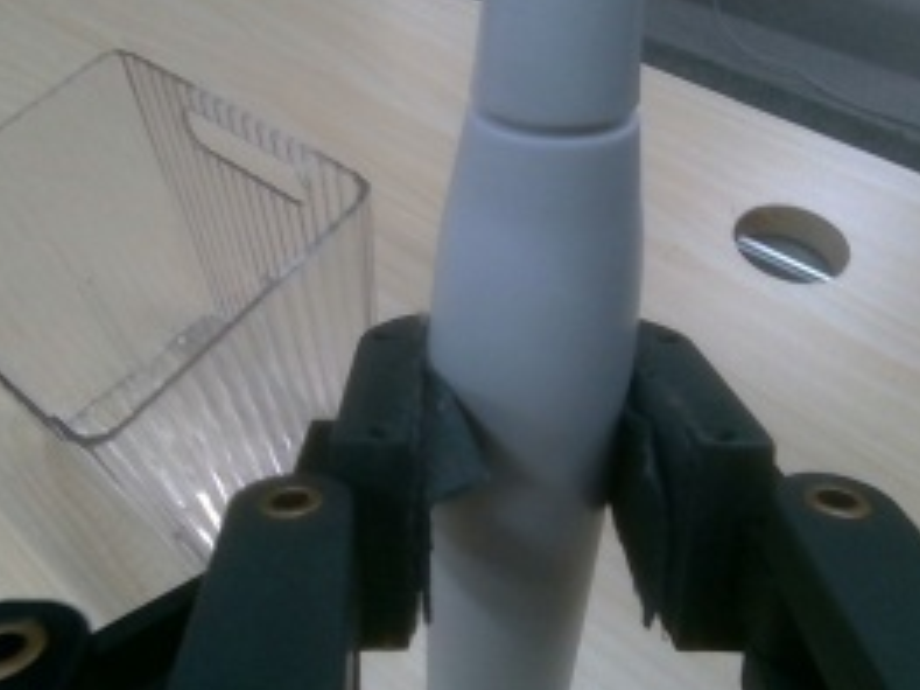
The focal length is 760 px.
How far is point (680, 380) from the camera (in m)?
0.084
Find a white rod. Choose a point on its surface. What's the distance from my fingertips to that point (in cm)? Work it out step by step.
Where the fingertips would meet: at (506, 369), depth: about 11.2 cm
White rod: at (533, 327), depth: about 8.0 cm
Ahead = object depth - fingertip depth = 8.0 - 11.2 = -3.2 cm
Right of the fingertips: about 0.0 cm
Down from the fingertips: about -0.6 cm
Distance = sqrt(ahead^2 + right^2 + down^2) = sqrt((-3.2)^2 + 0.0^2 + (-0.6)^2) = 3.3 cm
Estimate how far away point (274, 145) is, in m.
0.211
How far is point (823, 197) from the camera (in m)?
0.365
